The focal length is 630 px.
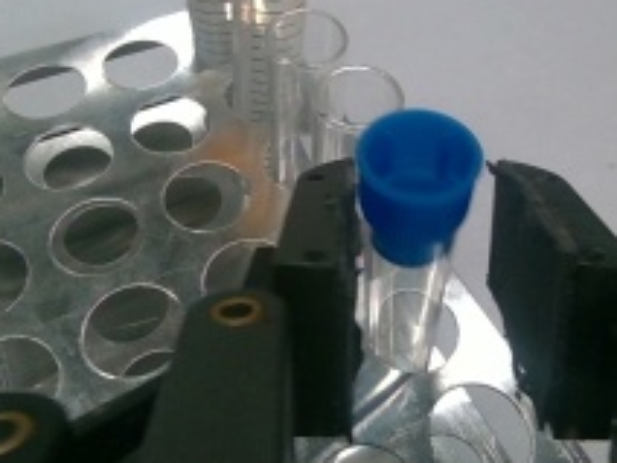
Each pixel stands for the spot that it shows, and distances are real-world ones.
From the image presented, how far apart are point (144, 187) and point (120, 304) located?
28 mm

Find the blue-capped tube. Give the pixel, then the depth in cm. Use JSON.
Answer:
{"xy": [414, 237], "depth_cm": 10.0}

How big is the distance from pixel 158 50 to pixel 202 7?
25 millimetres

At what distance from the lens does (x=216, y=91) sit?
6.23 inches

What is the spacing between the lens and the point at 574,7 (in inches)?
11.90

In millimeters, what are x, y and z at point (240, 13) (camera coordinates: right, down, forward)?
(-14, -47, 135)

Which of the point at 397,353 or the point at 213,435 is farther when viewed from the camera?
the point at 397,353

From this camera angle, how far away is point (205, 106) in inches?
6.11

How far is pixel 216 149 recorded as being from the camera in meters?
0.148

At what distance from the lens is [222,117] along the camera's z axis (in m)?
0.153

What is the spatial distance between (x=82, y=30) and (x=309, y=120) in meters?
0.172

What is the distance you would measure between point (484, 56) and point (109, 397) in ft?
0.745

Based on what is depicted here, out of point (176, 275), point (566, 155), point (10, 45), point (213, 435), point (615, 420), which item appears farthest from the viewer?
point (10, 45)

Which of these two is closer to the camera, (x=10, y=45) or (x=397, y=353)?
(x=397, y=353)

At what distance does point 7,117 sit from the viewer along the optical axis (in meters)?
0.152

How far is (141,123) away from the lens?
151mm

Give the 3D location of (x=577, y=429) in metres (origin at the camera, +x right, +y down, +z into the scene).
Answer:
(0.036, 0.027, 0.083)

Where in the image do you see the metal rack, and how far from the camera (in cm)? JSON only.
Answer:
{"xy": [56, 222], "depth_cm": 13.5}

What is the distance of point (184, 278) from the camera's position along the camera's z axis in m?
0.129
